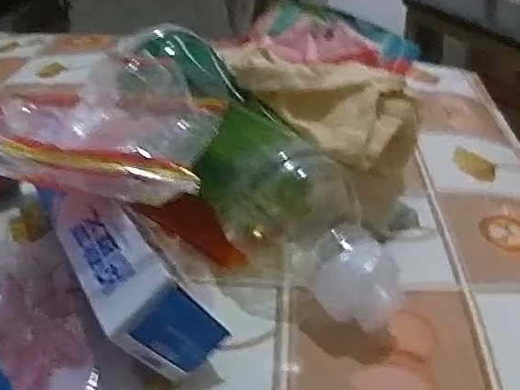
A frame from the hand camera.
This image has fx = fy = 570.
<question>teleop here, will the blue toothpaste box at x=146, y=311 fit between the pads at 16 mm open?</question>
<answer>nope</answer>
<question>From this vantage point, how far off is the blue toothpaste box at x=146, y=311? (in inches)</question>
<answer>8.4 in</answer>
